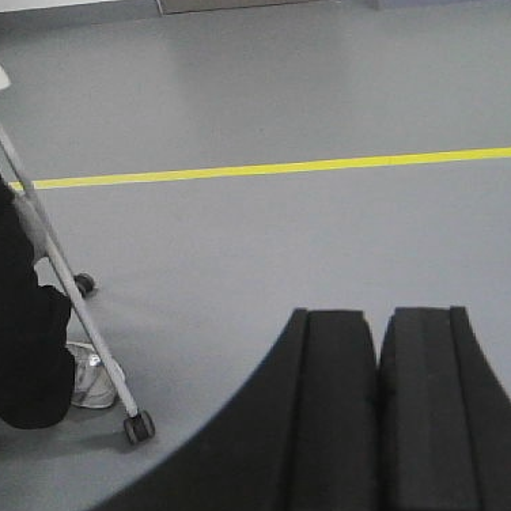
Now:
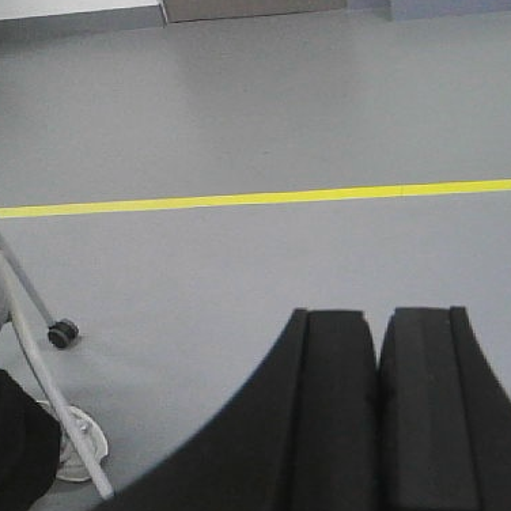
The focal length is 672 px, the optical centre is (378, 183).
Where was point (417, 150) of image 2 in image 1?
[404, 125]
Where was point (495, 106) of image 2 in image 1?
[476, 86]
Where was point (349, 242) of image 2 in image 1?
[342, 205]
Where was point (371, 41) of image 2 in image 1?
[359, 29]
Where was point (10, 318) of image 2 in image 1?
[45, 254]
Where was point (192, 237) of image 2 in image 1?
[196, 204]
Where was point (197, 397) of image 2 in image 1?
[207, 336]
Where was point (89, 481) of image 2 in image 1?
[112, 406]
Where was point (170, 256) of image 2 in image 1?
[176, 220]
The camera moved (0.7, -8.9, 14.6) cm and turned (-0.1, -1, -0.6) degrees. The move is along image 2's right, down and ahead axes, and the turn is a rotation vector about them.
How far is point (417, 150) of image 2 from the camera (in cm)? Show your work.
Match in image 1: (404, 125)
Lens distortion: small
With the camera's turn undone = (404, 125) rotated by (0.1, 1, 0.6) degrees = (416, 124)
Disparity in y = 124 − 150 = -26 px
Pixels from centre = 124 − 183 = -59 px
Depth = (focal length × move down − pixels from centre × move ahead) / disparity = (672 × (-8.9) − (-59) × 14.6) / (-26) = (-5980.8 − (-861.4)) / (-26) = -5119.4 / (-26) = 196.9 cm
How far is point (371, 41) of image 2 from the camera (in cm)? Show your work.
Match in image 1: (359, 29)
Lens distortion: small
With the camera's turn undone = (359, 29) rotated by (0.1, 1, 0.6) degrees = (372, 28)
Disparity in y = 28 − 41 = -13 px
Pixels from centre = 28 − 183 = -155 px
Depth = (focal length × move down − pixels from centre × move ahead) / disparity = (672 × (-8.9) − (-155) × 14.6) / (-13) = (-5980.8 − (-2263)) / (-13) = -3717.8 / (-13) = 286.0 cm
